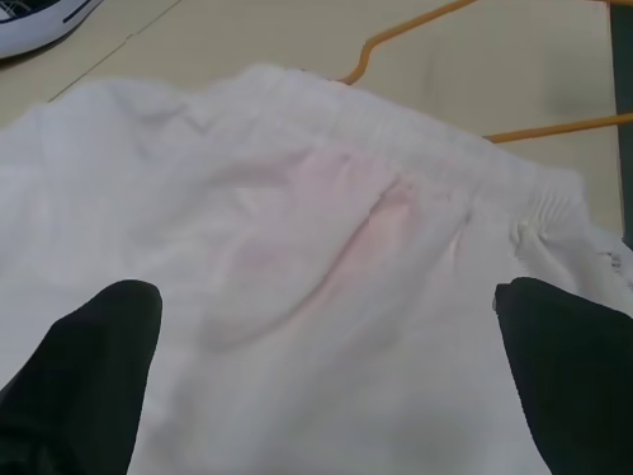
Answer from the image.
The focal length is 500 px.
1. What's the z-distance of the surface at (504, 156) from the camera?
24.8 cm
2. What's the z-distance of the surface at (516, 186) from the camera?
23.3 cm
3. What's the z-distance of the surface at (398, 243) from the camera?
21.3 cm
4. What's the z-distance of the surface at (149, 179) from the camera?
25.3 cm
